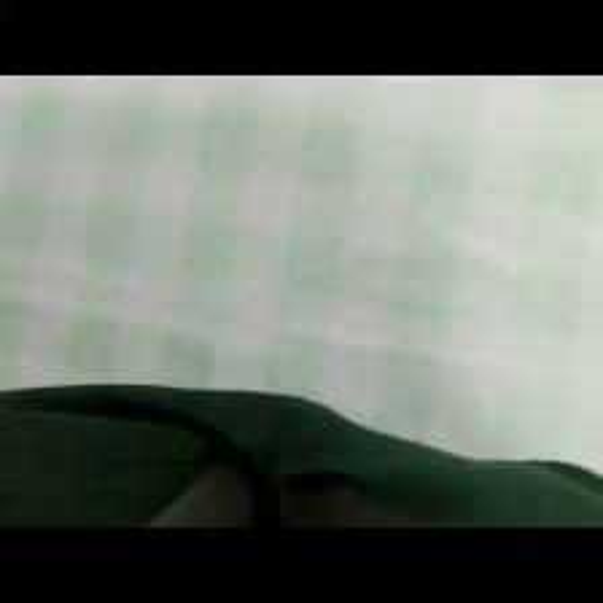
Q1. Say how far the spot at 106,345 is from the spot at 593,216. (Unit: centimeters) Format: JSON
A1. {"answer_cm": 35.1}

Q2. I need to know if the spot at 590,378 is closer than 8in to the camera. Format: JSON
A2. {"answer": false}

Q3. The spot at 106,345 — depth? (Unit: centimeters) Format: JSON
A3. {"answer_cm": 43.5}

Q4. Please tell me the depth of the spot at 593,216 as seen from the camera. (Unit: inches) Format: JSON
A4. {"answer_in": 16.9}

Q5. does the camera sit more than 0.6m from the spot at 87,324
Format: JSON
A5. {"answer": false}

